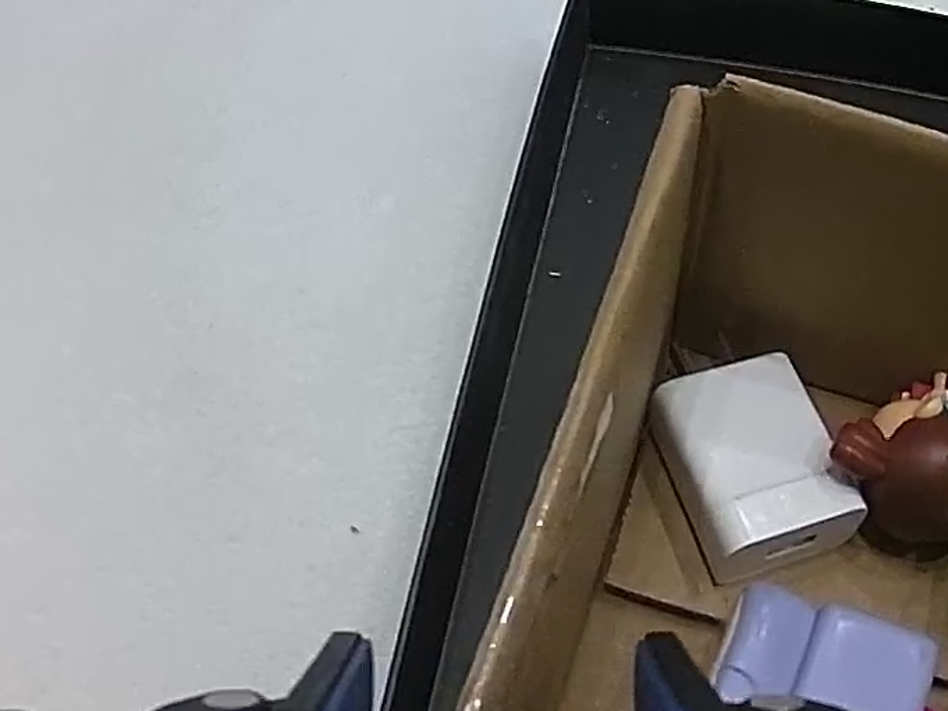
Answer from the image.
Operator: To bring the black tray @ column 506, row 347 to the brown-haired doll, should the robot move it toward the left or the right side of the image?
Robot: Right
Operator: In the photo, is the white charger block @ column 749, row 465 further right or further left than the brown-haired doll?
Robot: Left
Operator: Robot gripper fingers open to 25 mm: is the white charger block @ column 749, row 465 narrow enough to fit between them? (yes/no)
Robot: No
